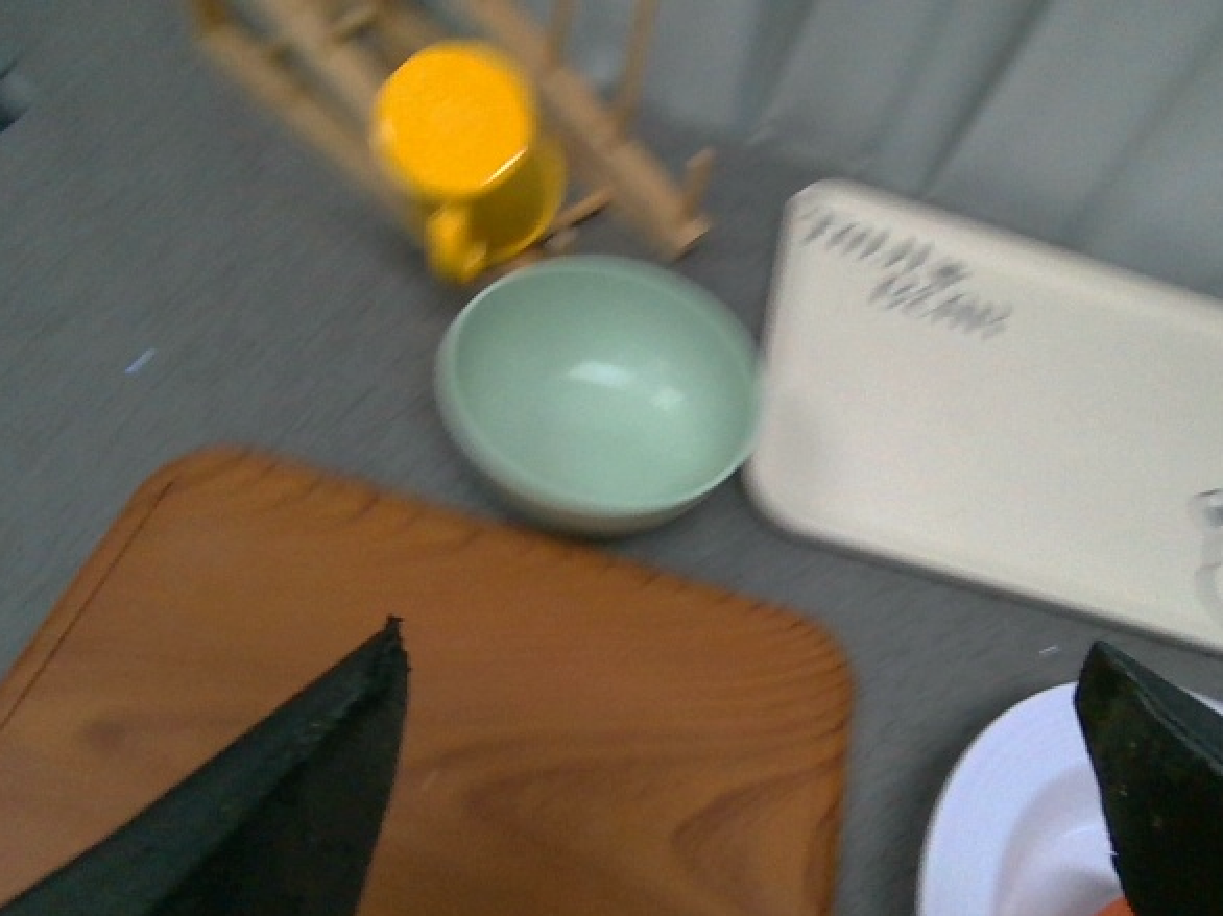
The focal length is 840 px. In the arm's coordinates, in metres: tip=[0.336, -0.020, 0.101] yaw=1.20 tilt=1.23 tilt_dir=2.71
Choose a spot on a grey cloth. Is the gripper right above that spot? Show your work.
Grey cloth: at (197, 286)
Spot straight below the gripper: below the image
Gap right in the image ~ -0.207 m
Gap up in the image ~ 0.298 m
Image right, in the arm's axes = (cos(yaw), sin(yaw)) = (cos(1.20), sin(1.20)) = (0.362, 0.932)
Image up, in the arm's axes = (-sin(yaw), cos(yaw)) = (-0.932, 0.362)
Move = gap right * image right + gap up * image up = -0.207 * (0.362, 0.932) + 0.298 * (-0.932, 0.362) = (-0.353, -0.085) m
Target = tip + move = (0.336, -0.020) + (-0.353, -0.085) = (-0.017, -0.105) m
Length of the move = sqrt((-0.353)**2 + (-0.085)**2) = 0.363 m
Lined up (within 0.02 m)? 0.363 >= 0.02, so no
